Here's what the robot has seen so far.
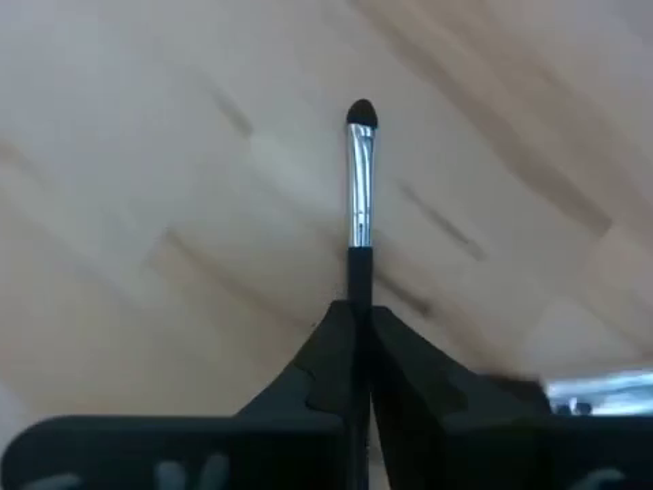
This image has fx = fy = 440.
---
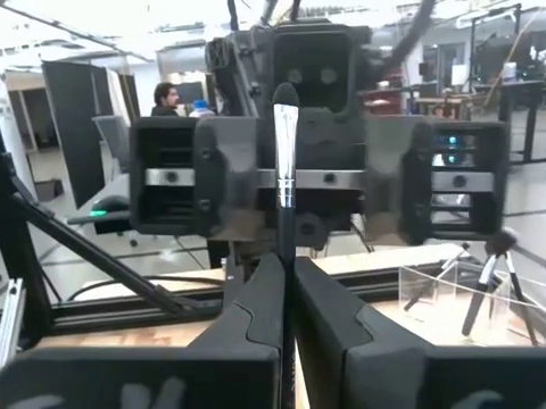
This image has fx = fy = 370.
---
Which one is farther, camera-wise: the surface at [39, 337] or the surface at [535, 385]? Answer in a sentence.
When the surface at [39, 337] and the surface at [535, 385] are compared by camera distance, the farther is the surface at [39, 337].

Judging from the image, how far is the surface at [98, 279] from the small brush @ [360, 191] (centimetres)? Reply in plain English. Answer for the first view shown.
Straight-line distance, the surface at [98, 279] to the small brush @ [360, 191]: 5.4 centimetres.

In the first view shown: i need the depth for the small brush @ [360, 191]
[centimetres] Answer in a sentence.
The small brush @ [360, 191] has a depth from the camera of 8.9 centimetres.

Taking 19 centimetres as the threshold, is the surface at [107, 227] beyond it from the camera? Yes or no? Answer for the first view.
No.

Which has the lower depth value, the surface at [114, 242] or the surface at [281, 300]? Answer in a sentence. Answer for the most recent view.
Weighing the surface at [114, 242] against the surface at [281, 300] for camera distance, the nearer is the surface at [281, 300].

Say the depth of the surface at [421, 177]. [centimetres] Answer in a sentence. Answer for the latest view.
The camera sees the surface at [421, 177] at a depth of 16.7 centimetres.

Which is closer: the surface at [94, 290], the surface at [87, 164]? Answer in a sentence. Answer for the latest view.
For the surface at [94, 290] versus the surface at [87, 164], closer to the camera is the surface at [94, 290].

